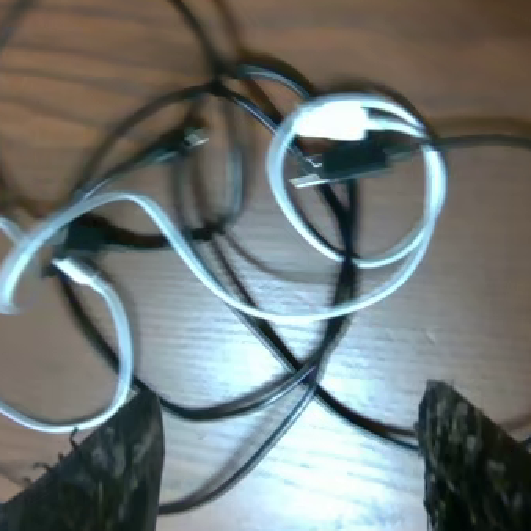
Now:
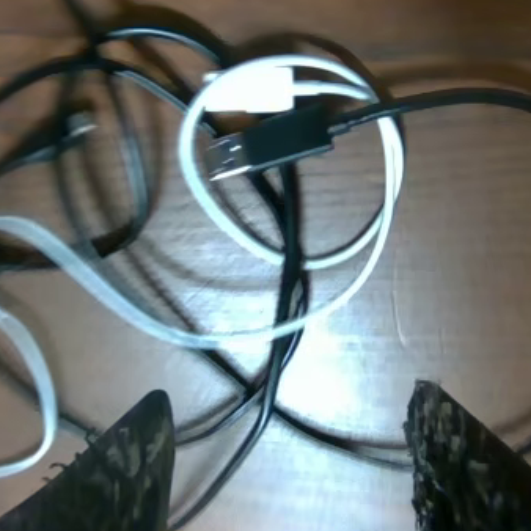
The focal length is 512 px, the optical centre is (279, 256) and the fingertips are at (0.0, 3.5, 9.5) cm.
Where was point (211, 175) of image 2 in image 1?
[293, 183]
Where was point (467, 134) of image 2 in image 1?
[494, 170]
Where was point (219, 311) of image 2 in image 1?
[283, 298]
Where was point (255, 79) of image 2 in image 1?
[338, 113]
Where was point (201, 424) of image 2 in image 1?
[252, 397]
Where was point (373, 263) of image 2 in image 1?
[414, 267]
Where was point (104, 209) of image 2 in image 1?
[201, 207]
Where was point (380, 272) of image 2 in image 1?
[417, 276]
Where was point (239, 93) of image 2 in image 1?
[325, 124]
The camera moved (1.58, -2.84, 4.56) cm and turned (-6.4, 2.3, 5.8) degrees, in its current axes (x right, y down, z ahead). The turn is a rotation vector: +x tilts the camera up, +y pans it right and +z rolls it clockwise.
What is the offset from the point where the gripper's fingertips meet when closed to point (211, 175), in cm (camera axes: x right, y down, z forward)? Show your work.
In image 1: (293, 183)
Lens distortion: small
With the camera's turn undone = (293, 183) rotated by (6.4, -2.3, -5.8) degrees = (262, 124)
Shift in x = 262 - 211 = 51 px
Pixels from centre = 262 - 279 = -17 px
Depth = (focal length * move right - pixels from centre * move ahead) / shift = (512 * 1.58 - (-17) * 4.56) / 51 = (808.96 - (-77.52)) / 51 = 886.48 / 51 = 17.4 cm
Right of the camera = (x - centre x) * depth / focal length = (211 - 279) * 17.4 / 512 = -2.3 cm
Down from the camera = (y - centre y) * depth / focal length = (175 - 256) * 17.4 / 512 = -2.8 cm
From the fingertips = (right, down, depth) - fingertips = (-2.3, -2.8, 17.4) - (0.0, 3.5, 9.5) = (-2.3, -6.3, 7.9) cm
Would the fingertips close on that exact spot? no
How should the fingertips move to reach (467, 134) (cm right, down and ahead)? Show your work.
In image 1: (494, 170)
Lens distortion: small
With the camera's turn undone = (494, 170) rotated by (6.4, -2.3, -5.8) degrees = (463, 91)
Shift in y = 91 - 134 = -43 px
Pixels from centre = 91 - 256 = -165 px
Depth = (focal length * move down - pixels from centre * move ahead) / shift = (512 * (-2.84) - (-165) * 4.56) / (-43) = (-1454.08 - (-752.4)) / (-43) = -701.68 / (-43) = 16.3 cm
Right of the camera = (x - centre x) * depth / focal length = (467 - 279) * 16.3 / 512 = 6.0 cm
Down from the camera = (y - centre y) * depth / focal length = (134 - 256) * 16.3 / 512 = -3.9 cm
From the fingertips = (right, down, depth) - fingertips = (6.0, -3.9, 16.3) - (0.0, 3.5, 9.5) = (6.0, -7.4, 6.8) cm
Would the fingertips close on that exact spot? no
